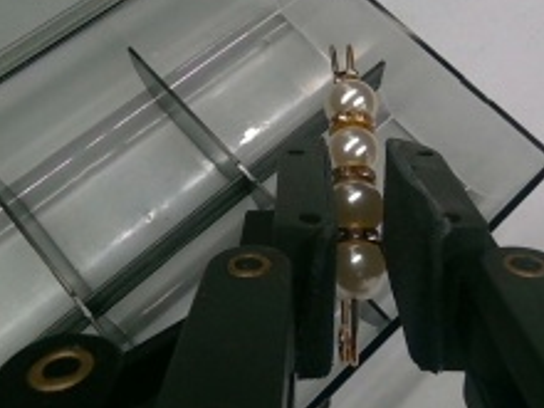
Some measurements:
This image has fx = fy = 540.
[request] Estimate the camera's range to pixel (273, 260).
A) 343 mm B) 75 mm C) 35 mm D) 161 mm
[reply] B
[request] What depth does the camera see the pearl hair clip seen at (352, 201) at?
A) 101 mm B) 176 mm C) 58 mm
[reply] A
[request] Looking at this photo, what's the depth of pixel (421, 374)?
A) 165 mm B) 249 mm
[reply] A
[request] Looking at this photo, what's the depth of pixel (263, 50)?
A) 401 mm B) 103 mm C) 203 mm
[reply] C
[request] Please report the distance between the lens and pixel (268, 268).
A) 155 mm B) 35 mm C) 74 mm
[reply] C
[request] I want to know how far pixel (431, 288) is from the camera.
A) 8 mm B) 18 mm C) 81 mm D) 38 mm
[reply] C
